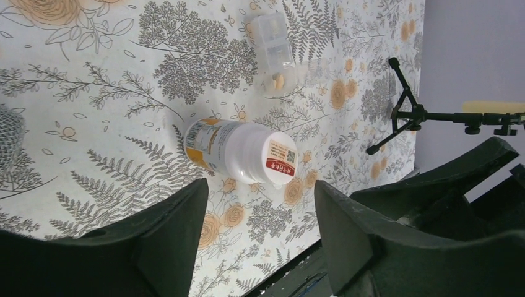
- the pill bottle horizontal side vs hand: left
- the pill bottle depth from viewpoint: 198 millimetres
